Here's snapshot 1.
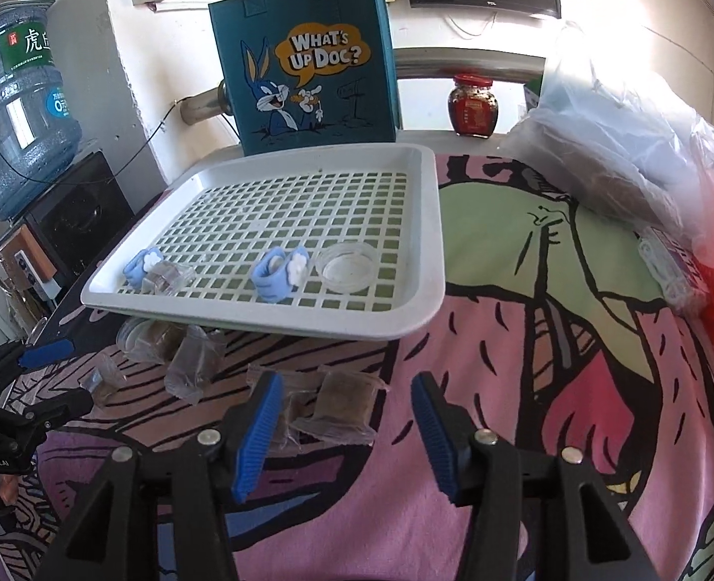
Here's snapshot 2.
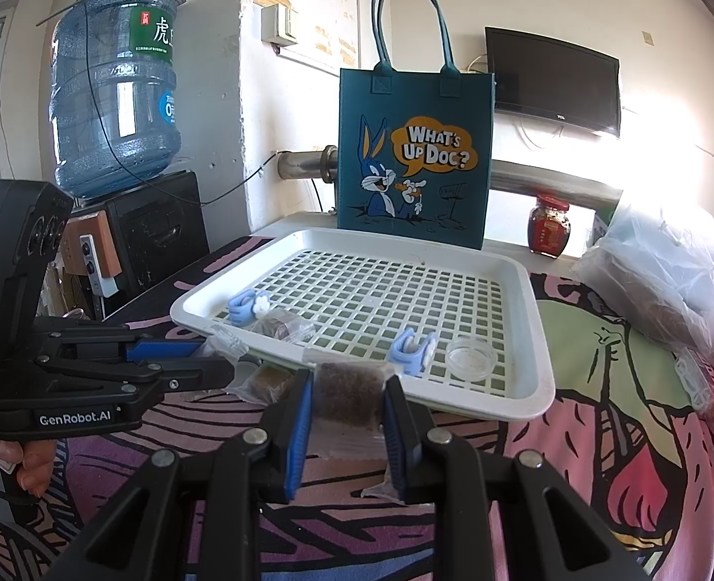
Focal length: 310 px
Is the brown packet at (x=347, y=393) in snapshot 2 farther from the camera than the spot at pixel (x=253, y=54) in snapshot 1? no
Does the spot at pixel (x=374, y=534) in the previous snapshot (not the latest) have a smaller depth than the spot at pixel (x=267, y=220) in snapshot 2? yes
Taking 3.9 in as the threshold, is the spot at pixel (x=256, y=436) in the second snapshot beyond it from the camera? no
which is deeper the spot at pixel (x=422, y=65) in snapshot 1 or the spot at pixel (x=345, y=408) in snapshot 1 spot at pixel (x=422, y=65) in snapshot 1
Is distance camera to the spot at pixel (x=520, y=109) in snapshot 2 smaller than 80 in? yes
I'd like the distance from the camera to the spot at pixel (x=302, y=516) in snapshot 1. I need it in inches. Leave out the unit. 4.5
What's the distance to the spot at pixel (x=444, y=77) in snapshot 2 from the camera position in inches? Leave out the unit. 15.2
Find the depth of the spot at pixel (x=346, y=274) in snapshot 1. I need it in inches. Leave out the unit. 8.1
